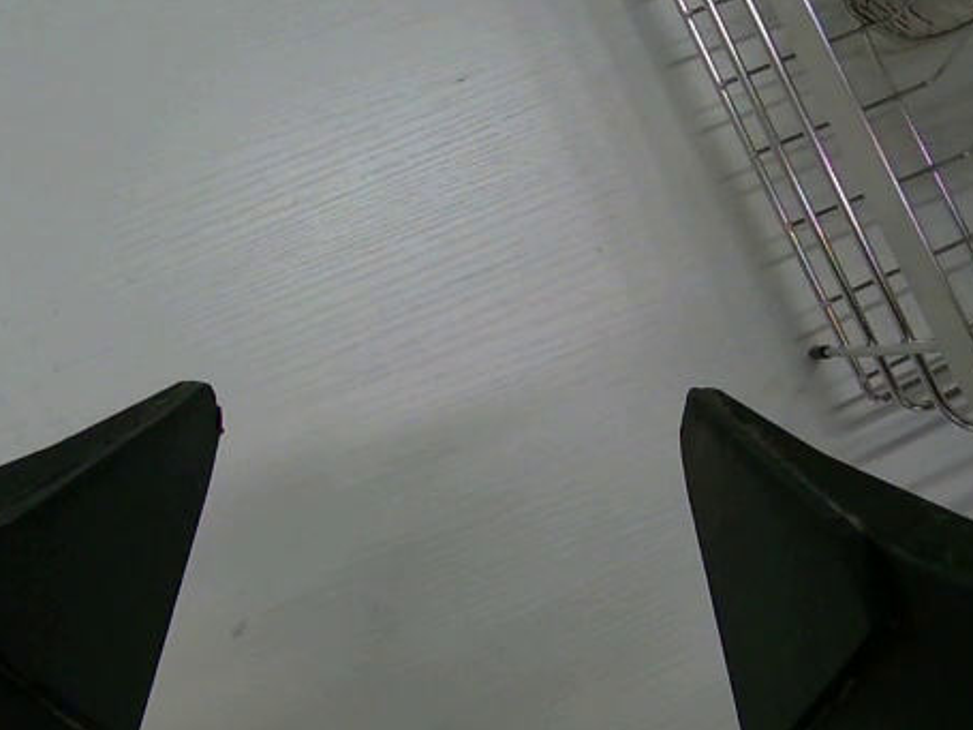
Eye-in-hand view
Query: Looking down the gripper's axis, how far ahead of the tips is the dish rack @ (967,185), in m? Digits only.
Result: 0.175
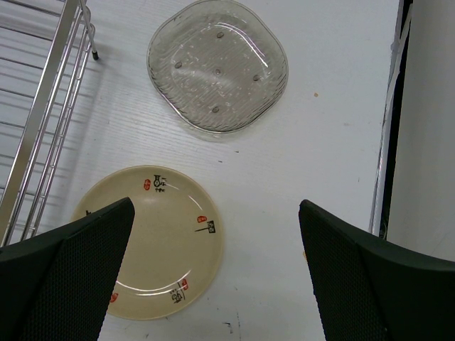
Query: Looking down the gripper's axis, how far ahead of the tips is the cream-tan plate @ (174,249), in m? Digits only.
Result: 0.043
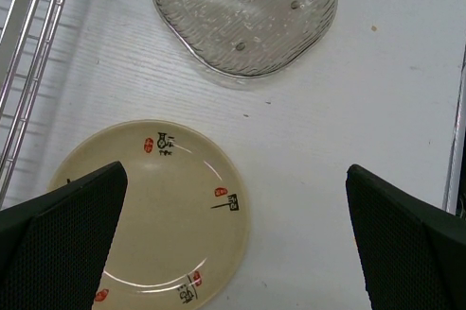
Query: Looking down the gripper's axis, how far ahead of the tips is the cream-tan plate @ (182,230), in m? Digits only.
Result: 0.043
